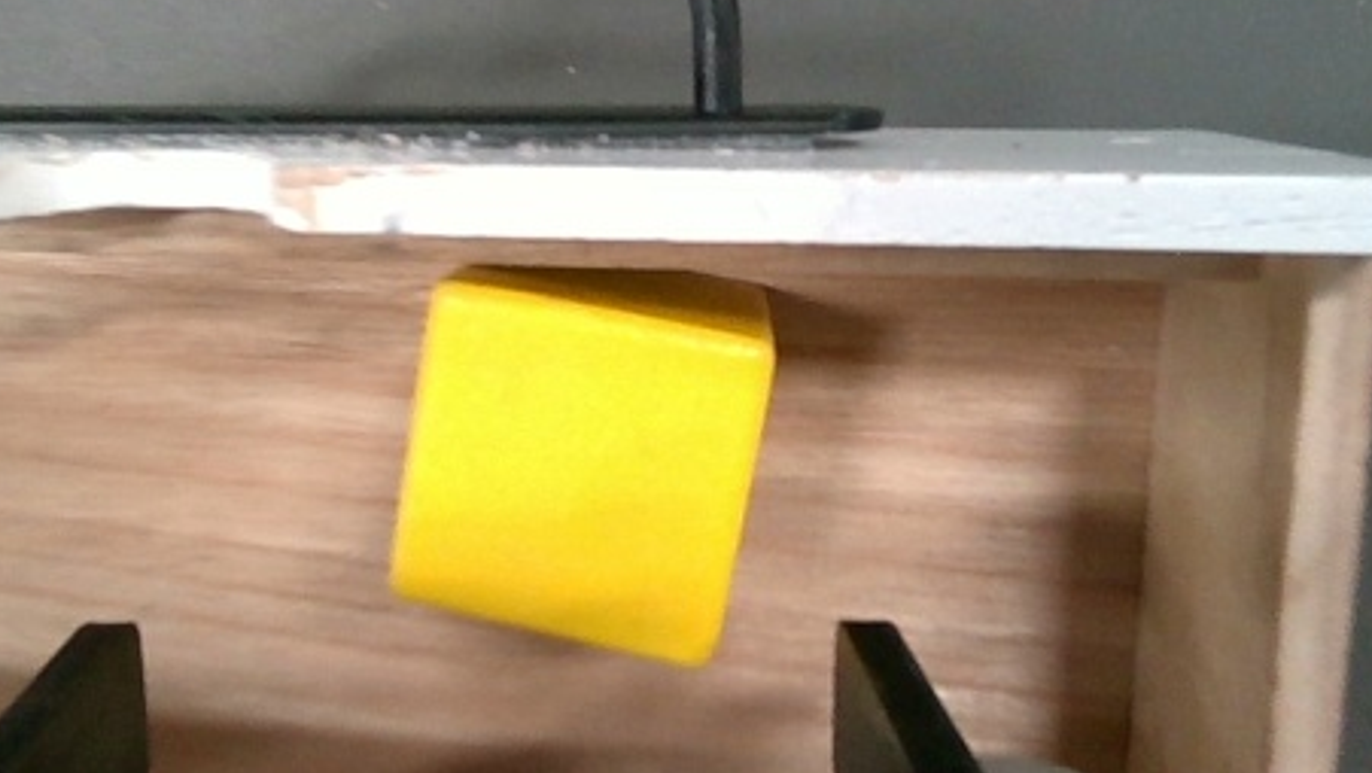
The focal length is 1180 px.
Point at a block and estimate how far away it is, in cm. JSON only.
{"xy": [585, 397], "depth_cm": 16.8}
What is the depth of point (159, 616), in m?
0.24
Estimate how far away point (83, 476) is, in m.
0.23
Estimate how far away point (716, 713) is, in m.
0.22
